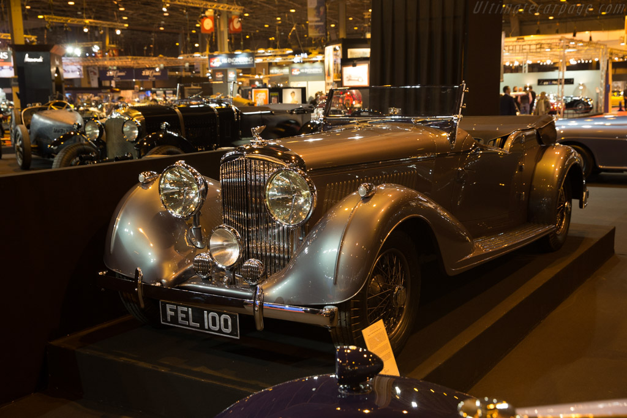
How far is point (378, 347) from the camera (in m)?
2.408
